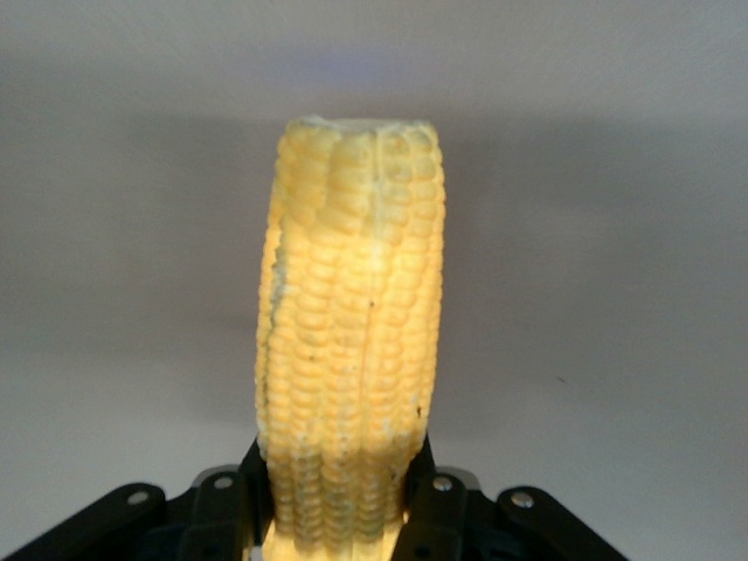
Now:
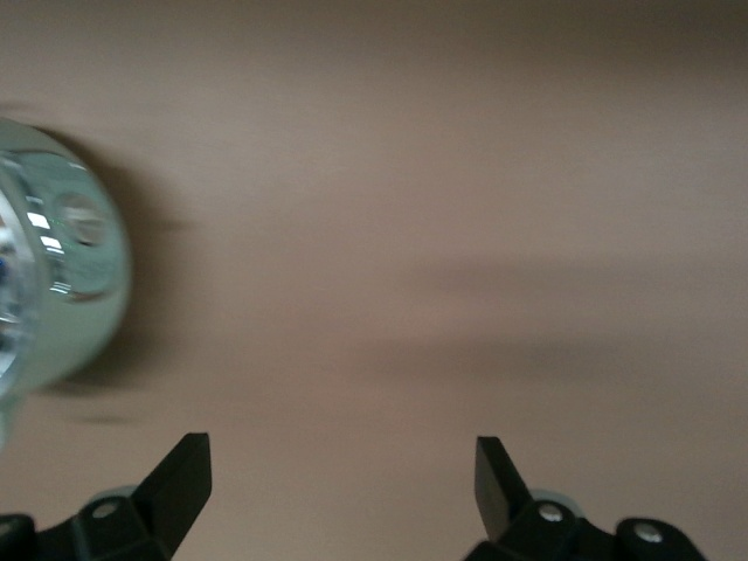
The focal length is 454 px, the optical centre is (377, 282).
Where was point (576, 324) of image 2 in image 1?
[671, 158]
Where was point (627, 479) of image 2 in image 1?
[670, 453]
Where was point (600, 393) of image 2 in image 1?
[673, 309]
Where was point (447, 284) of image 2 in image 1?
[376, 19]
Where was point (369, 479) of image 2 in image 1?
[210, 430]
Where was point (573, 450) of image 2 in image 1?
[592, 405]
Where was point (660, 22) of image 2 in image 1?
out of view
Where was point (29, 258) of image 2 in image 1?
out of view
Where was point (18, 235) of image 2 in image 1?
out of view
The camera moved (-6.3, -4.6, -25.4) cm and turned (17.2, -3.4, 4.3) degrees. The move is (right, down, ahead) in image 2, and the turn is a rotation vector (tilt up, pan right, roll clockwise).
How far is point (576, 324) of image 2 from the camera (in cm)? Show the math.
Match in image 1: (671, 158)
Lens distortion: small
With the camera's turn undone = (671, 158) rotated by (-17.2, 3.4, -4.3) degrees = (692, 273)
Shift in x = 692 - 576 = 116 px
Pixels from centre = 692 - 377 = 315 px
Depth = (focal length · move right - pixels from centre · move ahead) / shift = (454 · (-6.3) - 315 · (-25.4)) / 116 = (-2860.2 - (-8001)) / 116 = 5140.8 / 116 = 44.3 cm
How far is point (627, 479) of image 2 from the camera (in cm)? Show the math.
Match in image 1: (670, 453)
Lens distortion: small
With the camera's turn undone = (670, 453) rotated by (-17.2, 3.4, -4.3) degrees = (789, 617)
Shift in x = 789 - 627 = 162 px
Pixels from centre = 789 - 377 = 412 px
Depth = (focal length · move right - pixels from centre · move ahead) / shift = (454 · (-6.3) - 412 · (-25.4)) / 162 = (-2860.2 - (-10464.8)) / 162 = 7604.6 / 162 = 46.9 cm
